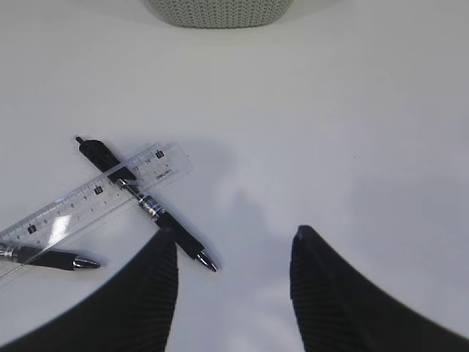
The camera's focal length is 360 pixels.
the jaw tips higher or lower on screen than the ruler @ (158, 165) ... lower
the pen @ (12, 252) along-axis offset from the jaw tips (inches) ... 4
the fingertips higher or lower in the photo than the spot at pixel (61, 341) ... higher
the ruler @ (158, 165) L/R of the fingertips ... left
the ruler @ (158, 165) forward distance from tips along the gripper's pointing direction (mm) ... 143
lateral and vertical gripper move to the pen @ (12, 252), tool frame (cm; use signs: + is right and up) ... -15, -8
